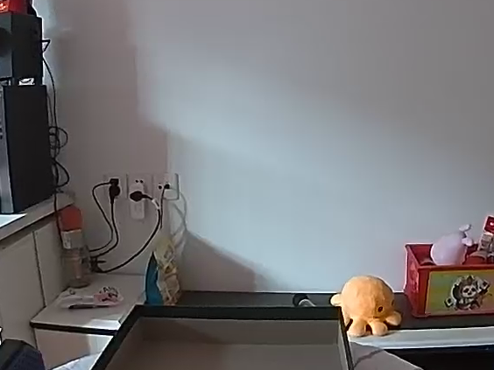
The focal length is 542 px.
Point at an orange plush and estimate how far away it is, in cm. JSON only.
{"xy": [367, 300], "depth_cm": 141.8}
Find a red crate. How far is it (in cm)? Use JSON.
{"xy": [463, 287], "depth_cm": 146.9}
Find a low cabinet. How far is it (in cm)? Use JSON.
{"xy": [453, 335], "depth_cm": 136.1}
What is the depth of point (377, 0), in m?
1.562
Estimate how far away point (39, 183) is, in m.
1.565
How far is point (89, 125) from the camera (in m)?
1.691
